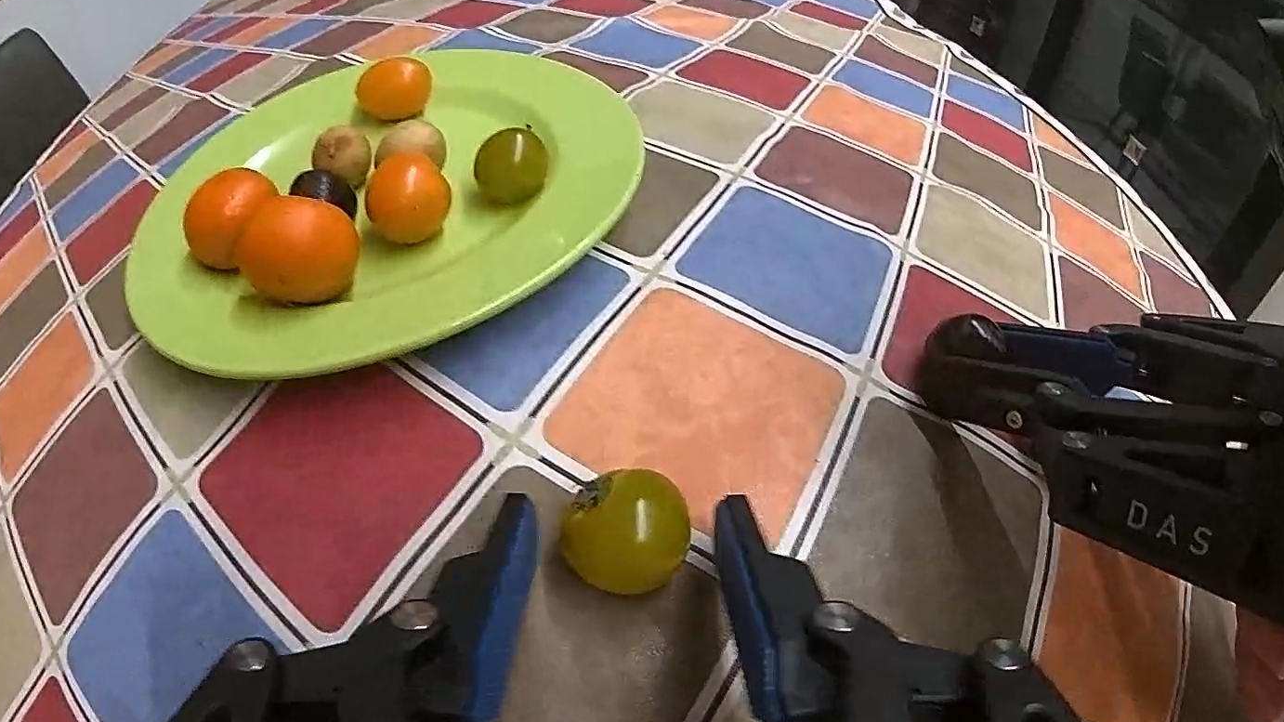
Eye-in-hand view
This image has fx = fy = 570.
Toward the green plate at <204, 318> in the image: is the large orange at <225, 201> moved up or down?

down

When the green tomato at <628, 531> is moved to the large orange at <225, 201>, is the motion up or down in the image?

up

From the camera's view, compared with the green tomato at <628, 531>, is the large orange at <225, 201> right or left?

left

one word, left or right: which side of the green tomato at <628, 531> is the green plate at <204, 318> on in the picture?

left

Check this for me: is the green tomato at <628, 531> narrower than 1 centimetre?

no

